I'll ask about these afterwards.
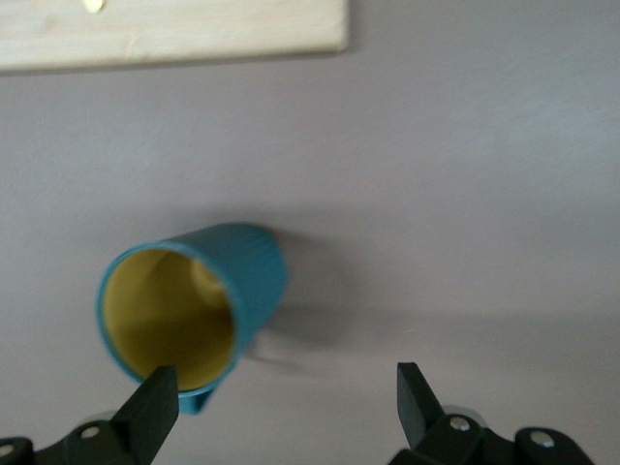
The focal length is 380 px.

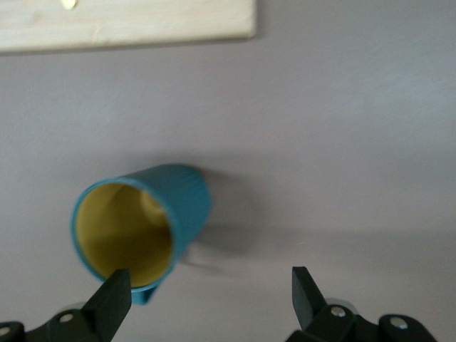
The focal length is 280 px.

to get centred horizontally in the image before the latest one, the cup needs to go right.
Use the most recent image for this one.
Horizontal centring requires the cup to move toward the right.
